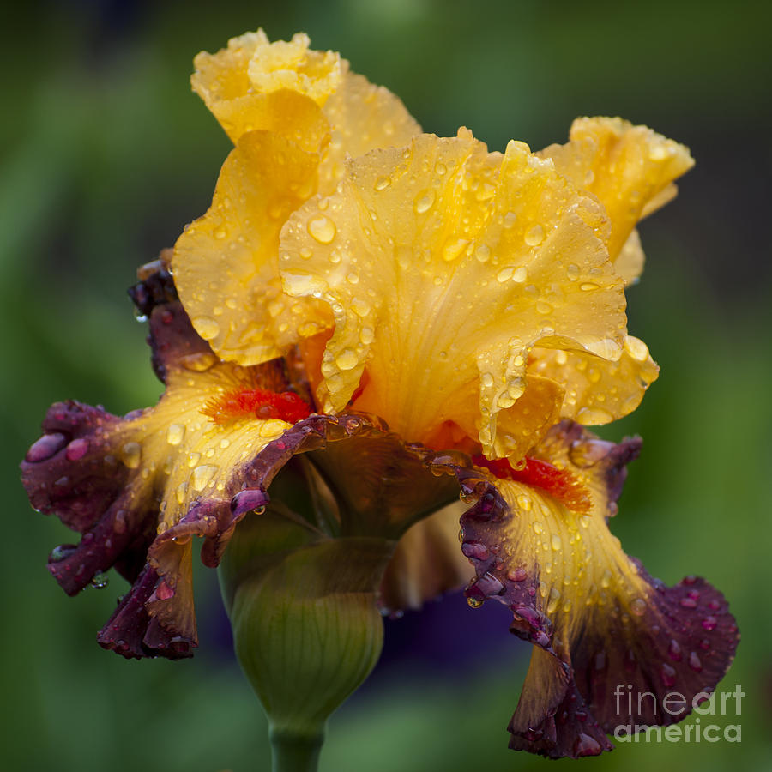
Input: Distance of the petal with ruffled edge at 208,476 from the lens?
Output: It's roughly 24.3 centimeters from the lens.
Input: How far away from the viewer does the iris flower sit?
Output: I'd say 25.5 centimeters.
Input: Give me the depth of the upright yellow standard petal at 452,281.
Output: 25.0 centimeters from the camera.
